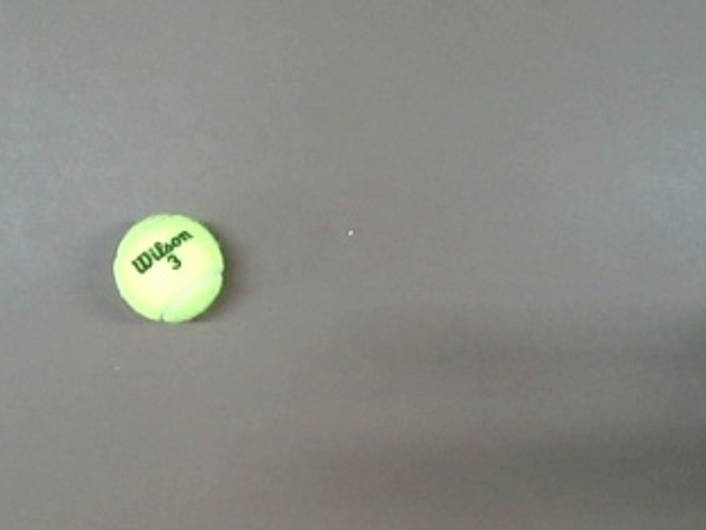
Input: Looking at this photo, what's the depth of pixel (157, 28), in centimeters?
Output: 58.7 centimeters
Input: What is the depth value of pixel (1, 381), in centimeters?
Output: 57.6 centimeters
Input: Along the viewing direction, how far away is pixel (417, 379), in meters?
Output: 0.608 meters
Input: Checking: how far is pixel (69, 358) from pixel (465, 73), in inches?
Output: 13.0 inches
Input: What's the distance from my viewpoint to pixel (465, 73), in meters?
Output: 0.610 meters
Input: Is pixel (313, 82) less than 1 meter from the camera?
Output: yes
